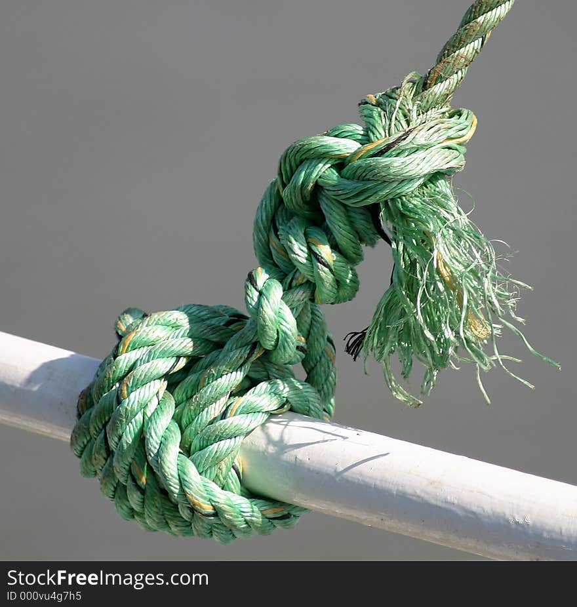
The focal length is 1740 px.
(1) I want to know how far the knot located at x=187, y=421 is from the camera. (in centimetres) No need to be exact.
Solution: 99 centimetres
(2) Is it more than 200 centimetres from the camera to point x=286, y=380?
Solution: No
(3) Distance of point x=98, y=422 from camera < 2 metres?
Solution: Yes
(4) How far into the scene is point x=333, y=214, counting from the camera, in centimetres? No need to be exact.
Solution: 100 centimetres
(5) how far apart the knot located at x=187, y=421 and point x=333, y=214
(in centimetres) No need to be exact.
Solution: 15 centimetres
